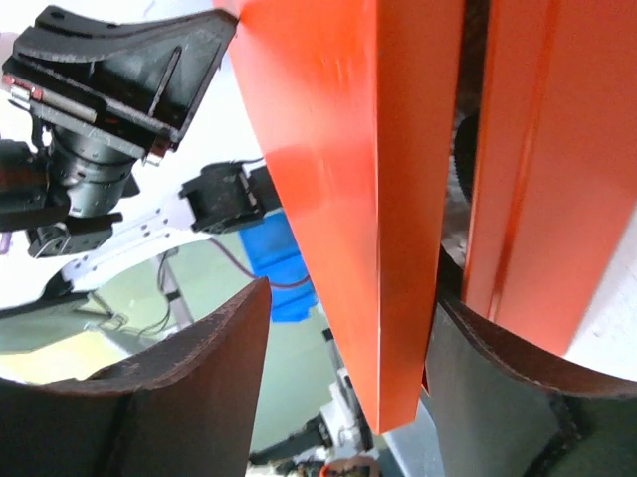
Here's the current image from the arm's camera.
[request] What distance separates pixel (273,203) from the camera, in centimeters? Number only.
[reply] 58.5
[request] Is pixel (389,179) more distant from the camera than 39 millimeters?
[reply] yes
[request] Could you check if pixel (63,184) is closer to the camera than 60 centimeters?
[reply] yes
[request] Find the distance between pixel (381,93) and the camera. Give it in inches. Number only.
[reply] 3.1
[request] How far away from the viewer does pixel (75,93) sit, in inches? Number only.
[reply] 10.4
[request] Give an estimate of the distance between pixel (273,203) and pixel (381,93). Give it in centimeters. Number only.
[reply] 51.1
